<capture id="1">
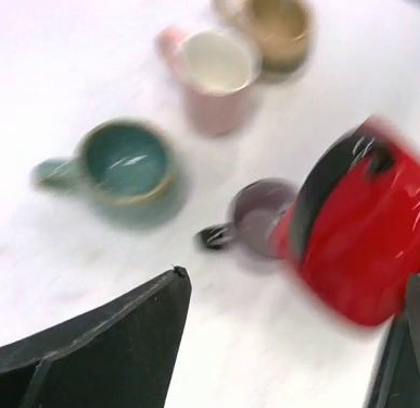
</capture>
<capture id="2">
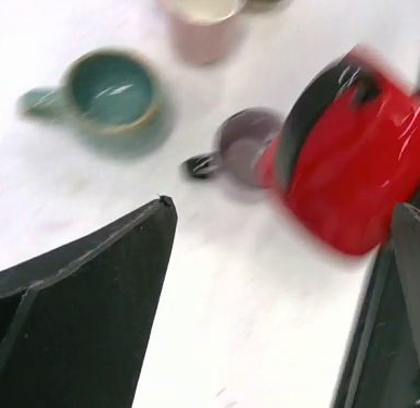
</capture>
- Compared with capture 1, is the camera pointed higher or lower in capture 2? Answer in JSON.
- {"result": "lower"}
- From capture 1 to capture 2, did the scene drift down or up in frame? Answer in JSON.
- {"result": "up"}
